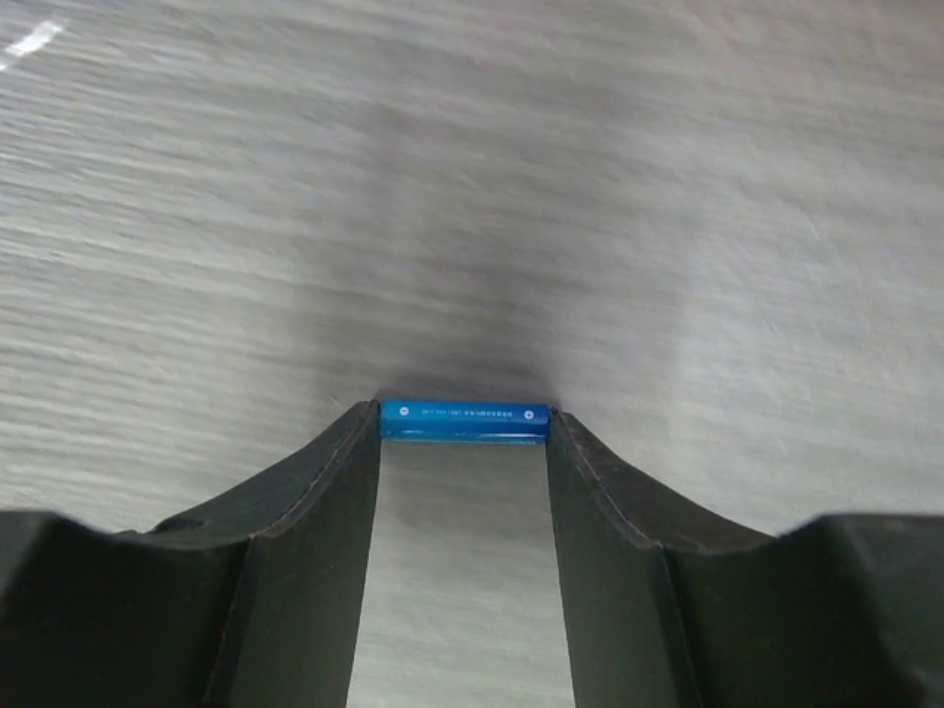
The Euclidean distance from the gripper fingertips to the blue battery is 12mm.
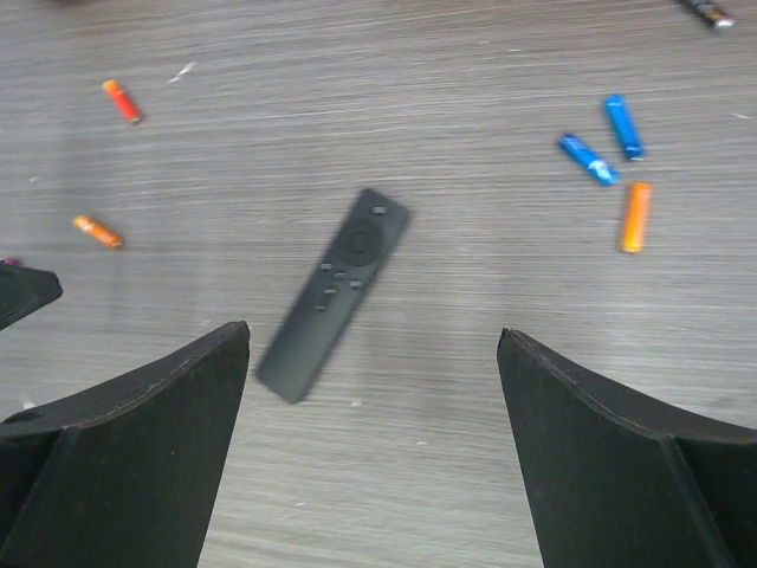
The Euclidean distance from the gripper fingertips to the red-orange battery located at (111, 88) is 355mm.
